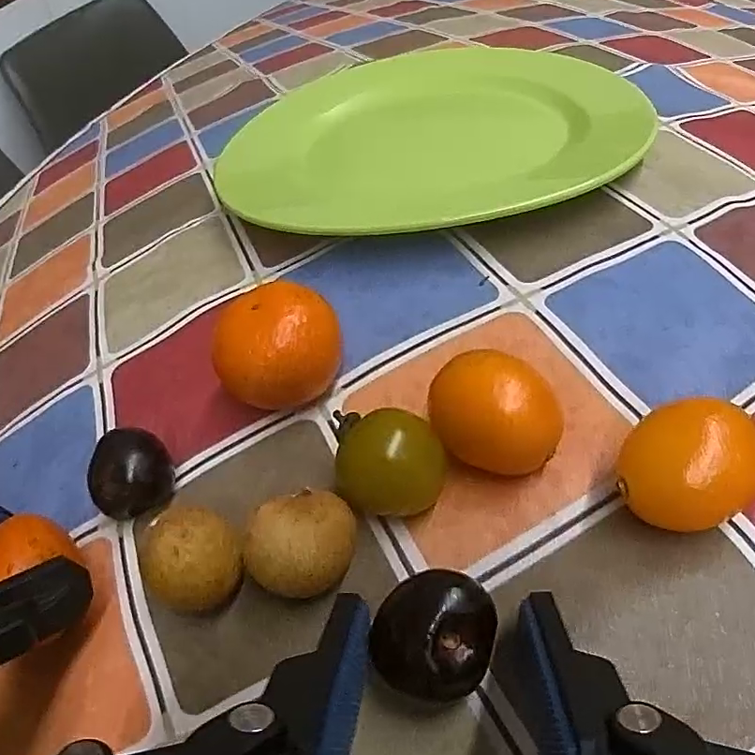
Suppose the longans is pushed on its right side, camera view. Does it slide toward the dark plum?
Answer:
no
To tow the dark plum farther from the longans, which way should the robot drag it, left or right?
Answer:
right
